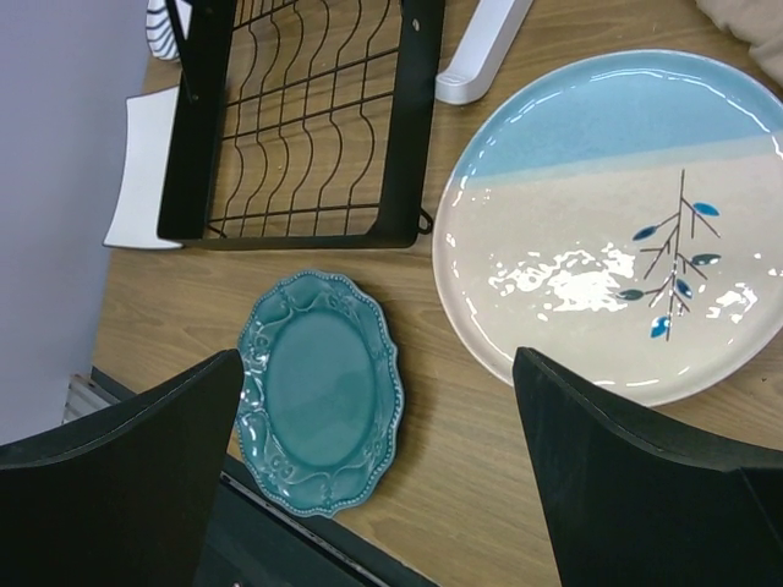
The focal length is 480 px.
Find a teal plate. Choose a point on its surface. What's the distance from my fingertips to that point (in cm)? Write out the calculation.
Where the fingertips would meet: at (375, 359), depth ≈ 14.9 cm
Teal plate: at (319, 412), depth ≈ 41.2 cm
Forward = object depth - fingertip depth = 41.2 - 14.9 = 26.3 cm
Right of the fingertips ≈ -5.8 cm
Down from the fingertips ≈ 8.0 cm
Total distance = √(forward² + right² + down²) = √(26.3² + (-5.8)² + 8.0²) = 28.1 cm
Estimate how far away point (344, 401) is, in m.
0.397
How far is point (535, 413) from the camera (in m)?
0.126
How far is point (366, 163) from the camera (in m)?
0.390
